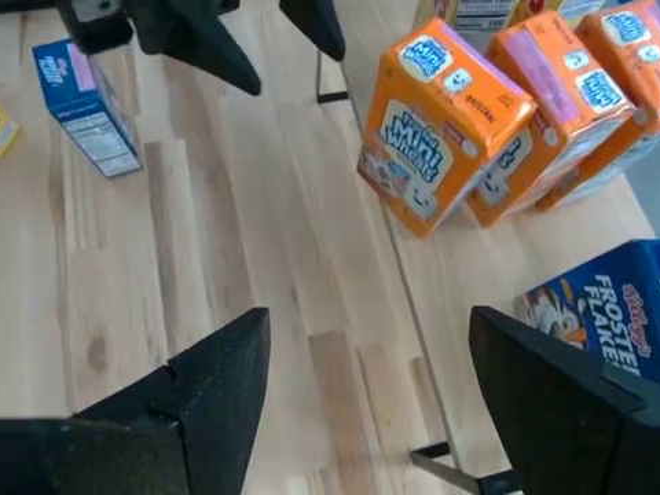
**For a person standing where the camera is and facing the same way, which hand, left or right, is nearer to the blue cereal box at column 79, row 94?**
left

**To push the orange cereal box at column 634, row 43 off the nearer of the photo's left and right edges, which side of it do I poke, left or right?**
left

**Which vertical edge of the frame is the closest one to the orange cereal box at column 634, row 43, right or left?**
right

